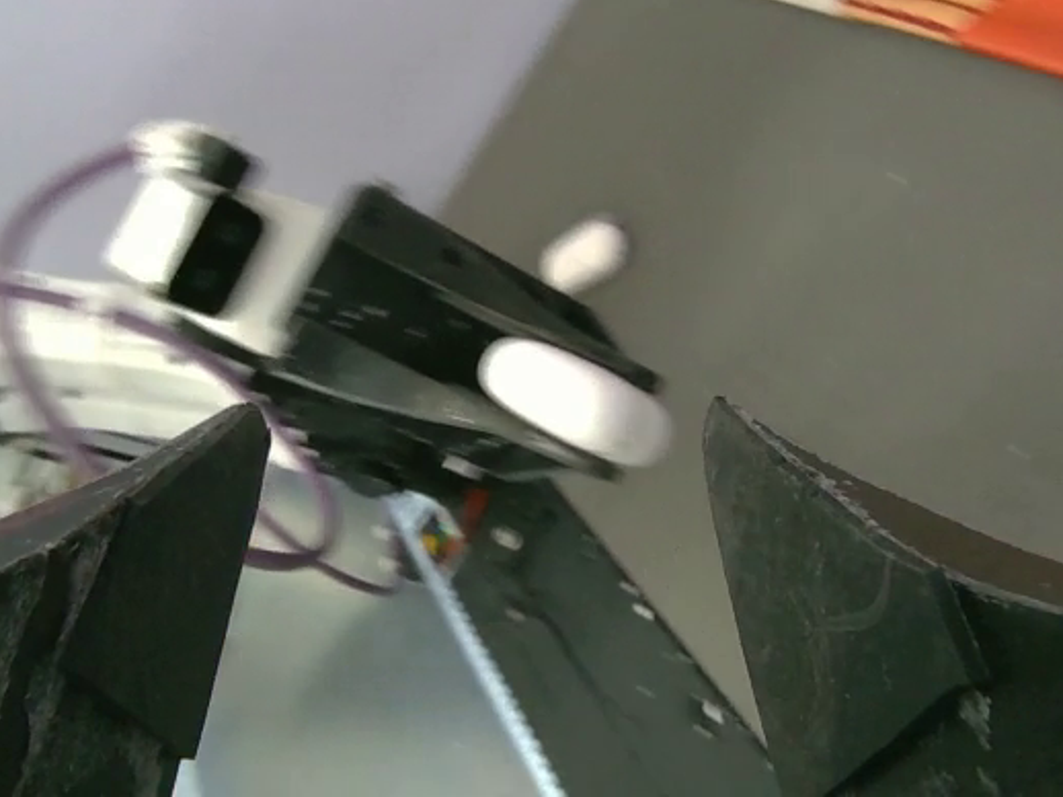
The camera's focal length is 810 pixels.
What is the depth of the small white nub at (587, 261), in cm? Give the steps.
Real size ≈ 4.6 cm
Edge pixels: (569, 231), (600, 282)
Size in pixels = √((600 − 569)² + (282 − 231)²) = 60 px
Depth = focal length × real size / size in pixels = 810 × 4.6 / 60 = 62.1 cm
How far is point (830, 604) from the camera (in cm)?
9.4
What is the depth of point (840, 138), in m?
0.497
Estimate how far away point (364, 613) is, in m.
0.662
